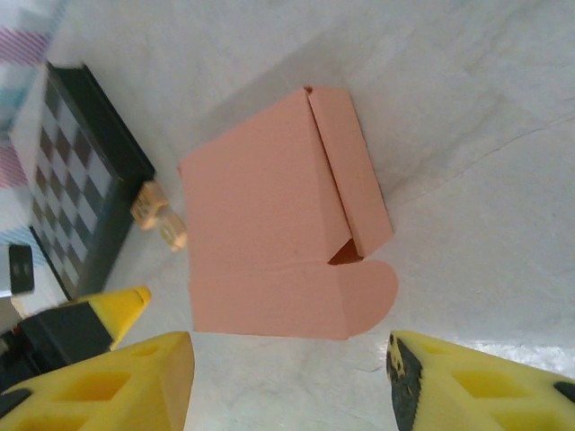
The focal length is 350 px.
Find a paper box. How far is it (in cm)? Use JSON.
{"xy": [286, 211], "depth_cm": 21.0}
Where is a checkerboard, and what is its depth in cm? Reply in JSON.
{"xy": [81, 202], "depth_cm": 45.1}
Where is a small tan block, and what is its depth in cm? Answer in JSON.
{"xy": [150, 201], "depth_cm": 39.3}
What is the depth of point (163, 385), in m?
0.075
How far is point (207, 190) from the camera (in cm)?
26.6
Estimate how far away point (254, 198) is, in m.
0.230
